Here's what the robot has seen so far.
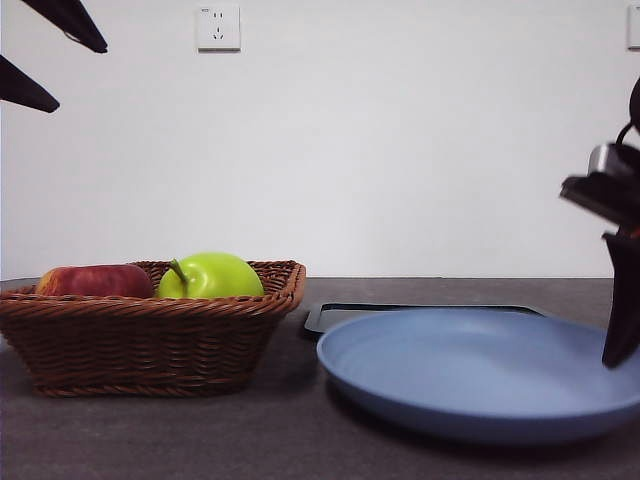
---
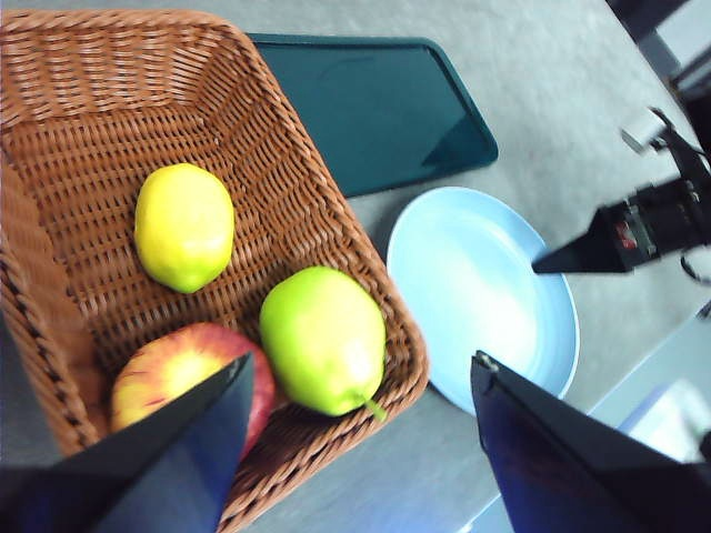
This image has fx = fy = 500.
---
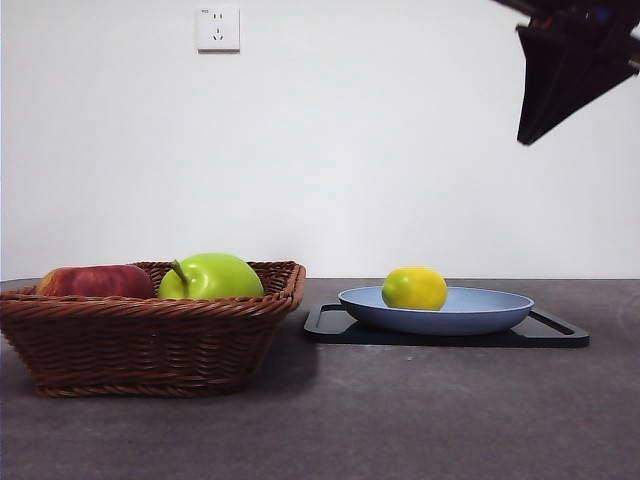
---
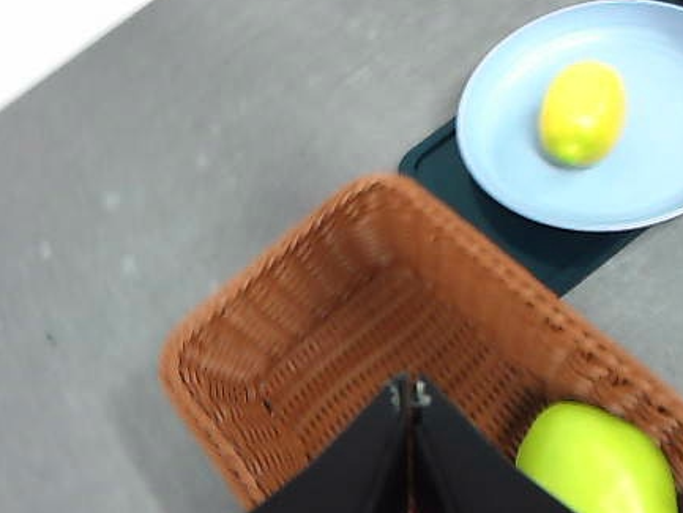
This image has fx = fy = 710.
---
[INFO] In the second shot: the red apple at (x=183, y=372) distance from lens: 0.227 metres
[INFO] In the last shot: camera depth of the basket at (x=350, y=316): 0.478 metres
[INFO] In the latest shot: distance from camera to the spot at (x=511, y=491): 0.087 metres
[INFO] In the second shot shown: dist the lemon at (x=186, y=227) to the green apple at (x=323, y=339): 0.097 metres
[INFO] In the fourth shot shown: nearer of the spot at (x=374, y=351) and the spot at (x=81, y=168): the spot at (x=374, y=351)
